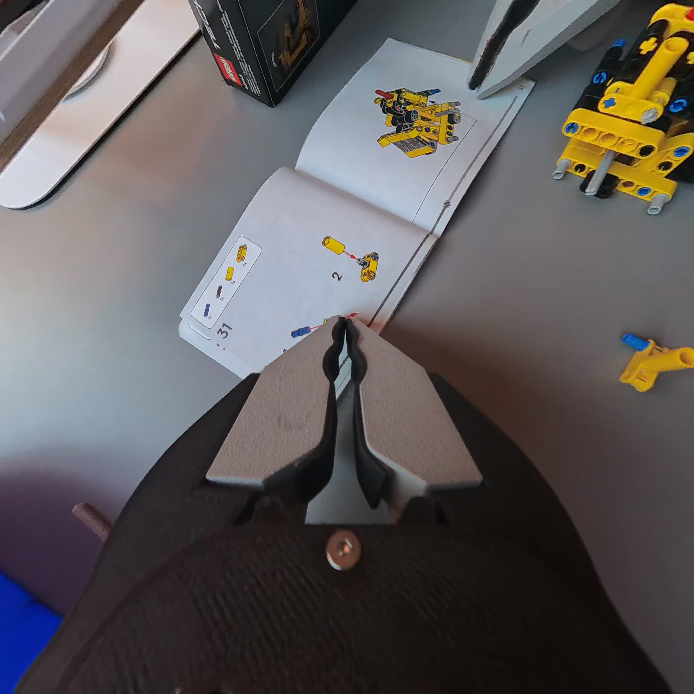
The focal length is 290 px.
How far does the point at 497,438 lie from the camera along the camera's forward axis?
0.244 feet

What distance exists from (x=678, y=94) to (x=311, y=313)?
0.608 feet

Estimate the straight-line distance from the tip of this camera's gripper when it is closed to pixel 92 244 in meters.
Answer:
0.180

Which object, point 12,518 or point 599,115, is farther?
point 12,518

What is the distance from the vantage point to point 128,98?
0.697 ft

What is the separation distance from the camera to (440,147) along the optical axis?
169 millimetres

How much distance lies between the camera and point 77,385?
17.0 cm

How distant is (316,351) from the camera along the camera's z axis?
0.106 m

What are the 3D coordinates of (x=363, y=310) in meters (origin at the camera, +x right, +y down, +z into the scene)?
(0.009, -0.020, 0.158)

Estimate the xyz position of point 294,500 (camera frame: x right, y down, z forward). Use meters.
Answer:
(-0.013, 0.037, 0.071)

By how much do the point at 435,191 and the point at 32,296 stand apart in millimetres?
261

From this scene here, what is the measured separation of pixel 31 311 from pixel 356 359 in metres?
0.221

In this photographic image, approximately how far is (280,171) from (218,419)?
166 mm

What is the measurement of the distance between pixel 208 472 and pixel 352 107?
21.7 centimetres

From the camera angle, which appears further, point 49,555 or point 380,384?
point 49,555

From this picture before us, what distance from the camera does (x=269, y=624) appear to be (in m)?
0.042

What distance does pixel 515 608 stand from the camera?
4.3cm

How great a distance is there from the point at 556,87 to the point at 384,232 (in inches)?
5.37

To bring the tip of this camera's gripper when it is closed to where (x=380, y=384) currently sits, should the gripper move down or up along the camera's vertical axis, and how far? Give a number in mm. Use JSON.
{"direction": "down", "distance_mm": 27}

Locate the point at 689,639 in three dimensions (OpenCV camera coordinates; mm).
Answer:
(132, 112, 112)

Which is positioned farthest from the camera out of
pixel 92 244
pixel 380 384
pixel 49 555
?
pixel 92 244

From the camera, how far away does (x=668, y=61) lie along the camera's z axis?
4.26 inches

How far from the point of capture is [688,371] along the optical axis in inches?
5.19

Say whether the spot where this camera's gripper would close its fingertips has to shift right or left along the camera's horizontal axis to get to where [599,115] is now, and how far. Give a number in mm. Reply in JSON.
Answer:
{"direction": "right", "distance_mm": 113}

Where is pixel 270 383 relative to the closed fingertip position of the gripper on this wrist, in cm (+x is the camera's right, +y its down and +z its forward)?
(-2.4, 2.6, -6.1)

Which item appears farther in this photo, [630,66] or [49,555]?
[49,555]

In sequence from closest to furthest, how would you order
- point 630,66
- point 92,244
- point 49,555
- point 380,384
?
point 380,384
point 630,66
point 49,555
point 92,244
